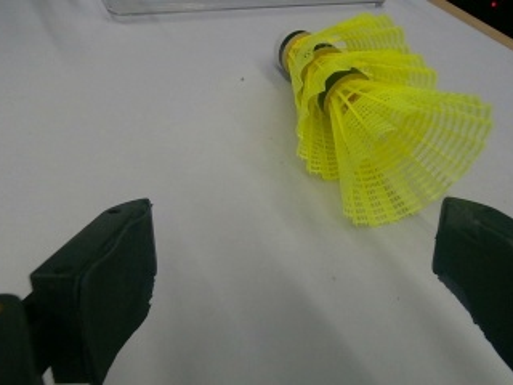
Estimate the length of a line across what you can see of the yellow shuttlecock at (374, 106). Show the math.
True size ≈ 6.7 cm
Endpoints: (318, 174), (417, 57)
Size in the image = √((417 − 318)² + (174 − 57)²) = 153 px
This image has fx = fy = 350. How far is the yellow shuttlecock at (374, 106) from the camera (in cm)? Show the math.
Depth = focal length × true size ÷ size in the image = 350 × 6.7 ÷ 153 = 15.3 cm
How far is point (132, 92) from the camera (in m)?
0.184
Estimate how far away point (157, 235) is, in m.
0.133
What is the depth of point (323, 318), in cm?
12.4
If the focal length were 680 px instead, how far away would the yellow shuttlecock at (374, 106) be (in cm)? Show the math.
Depth = focal length × true size ÷ size in the image = 680 × 6.7 ÷ 153 = 29.8 cm
